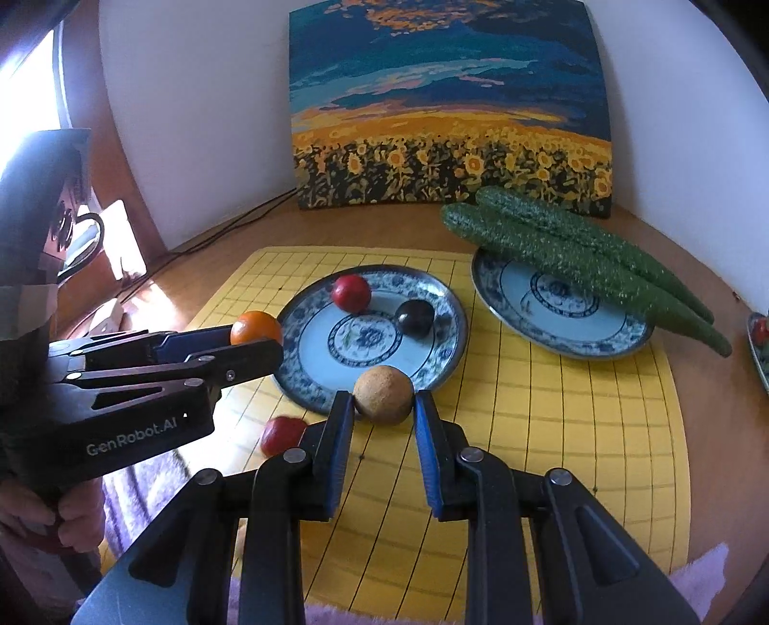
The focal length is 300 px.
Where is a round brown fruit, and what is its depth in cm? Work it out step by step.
Location: (383, 394)
Endpoints: (353, 391), (413, 399)
Span in the image = sqrt((413 - 353)**2 + (399 - 391)**2) = 61 px
True span ~ 2.4 cm
Depth = focal length * true span / span in the image = 300 * 2.4 / 61 = 11.8 cm
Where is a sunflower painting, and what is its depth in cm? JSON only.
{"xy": [447, 111], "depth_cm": 32.5}
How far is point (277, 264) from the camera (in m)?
0.327
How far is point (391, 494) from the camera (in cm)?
14.2
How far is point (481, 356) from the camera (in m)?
0.199
